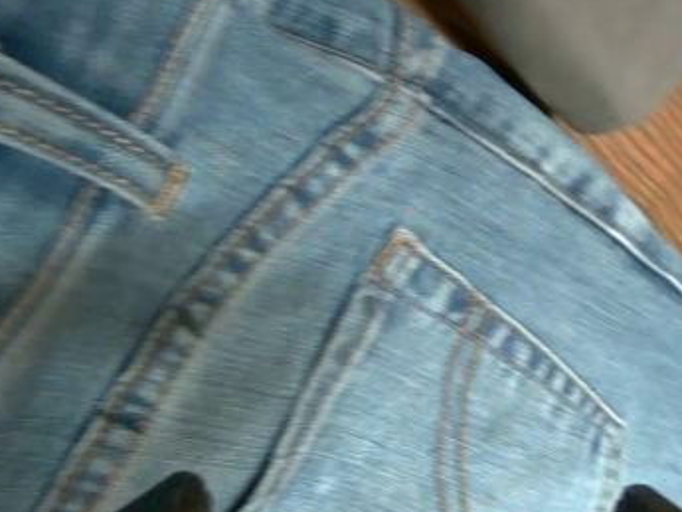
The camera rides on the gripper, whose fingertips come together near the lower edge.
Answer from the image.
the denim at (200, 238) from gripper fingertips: 3.0 inches.
